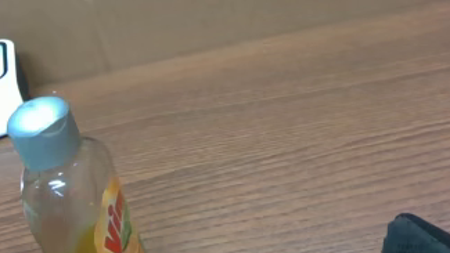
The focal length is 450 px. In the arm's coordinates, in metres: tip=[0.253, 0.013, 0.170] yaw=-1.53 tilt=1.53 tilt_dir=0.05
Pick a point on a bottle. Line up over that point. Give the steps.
Bottle: at (83, 230)
Going straight down, the gripper lands: below the image
Offset right in the image ≈ -0.065 m
Offset up in the image ≈ 0.093 m
Image right, in the arm's axes = (cos(yaw), sin(yaw)) = (cos(-1.53), sin(-1.53)) = (0.041, -0.999)
Image up, in the arm's axes = (-sin(yaw), cos(yaw)) = (0.999, 0.041)
Move = offset right × image right + offset up × image up = -0.065 × (0.041, -0.999) + 0.093 × (0.999, 0.041) = (0.090, 0.069) m
New position = tip + move = (0.253, 0.013) + (0.090, 0.069) = (0.343, 0.082) m
Distance to move = √(0.090² + 0.069²) = 0.113 m
Lined up before moving (within 0.02 m)? 0.113 ≥ 0.02, so no
